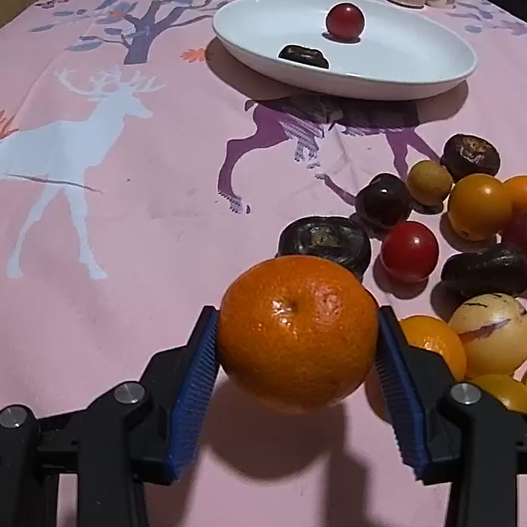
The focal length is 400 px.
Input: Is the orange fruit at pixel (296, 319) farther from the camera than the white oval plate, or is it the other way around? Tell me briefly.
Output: The white oval plate is the more distant one.
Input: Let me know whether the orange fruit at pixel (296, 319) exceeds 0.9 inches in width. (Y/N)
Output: Y
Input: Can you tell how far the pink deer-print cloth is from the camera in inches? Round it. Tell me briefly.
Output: I'd estimate 9 inches.
